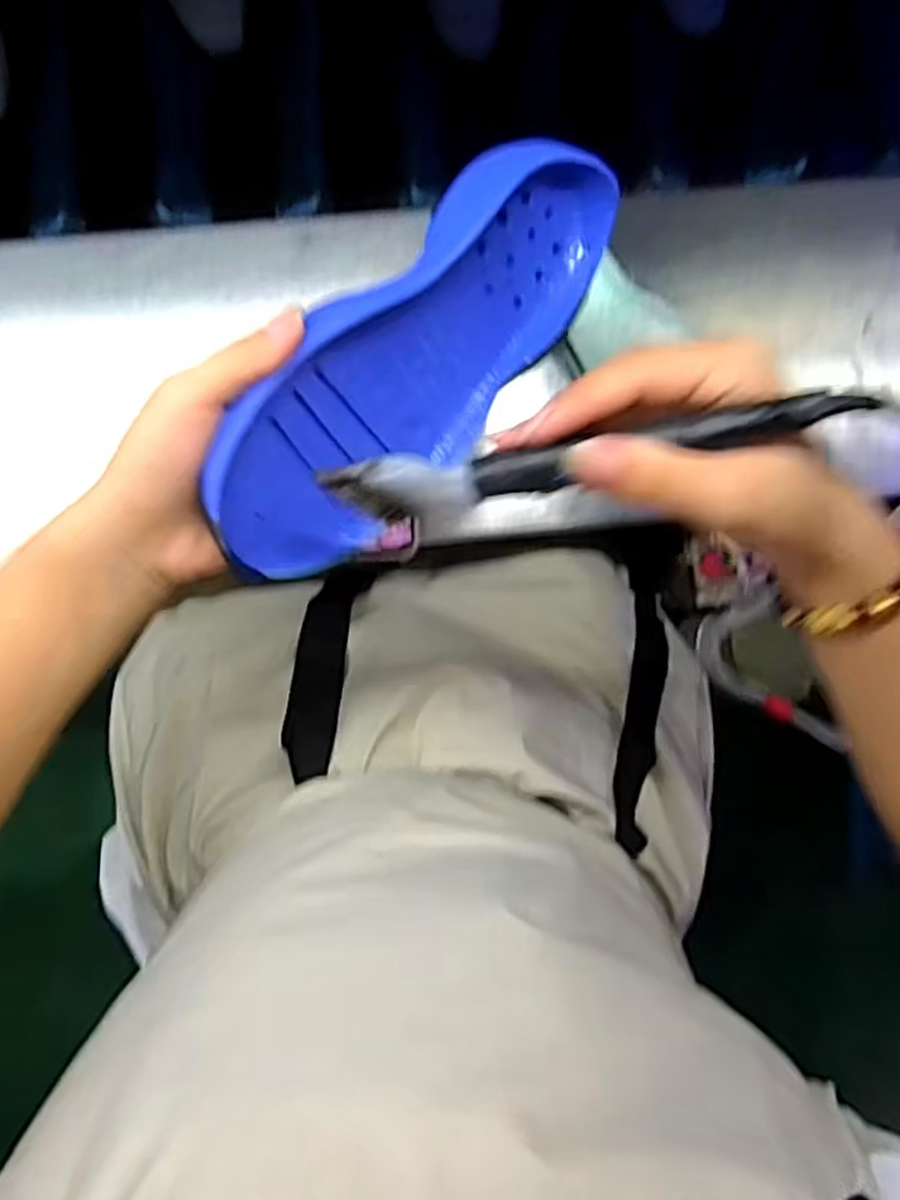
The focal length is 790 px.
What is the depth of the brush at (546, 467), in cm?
25.8
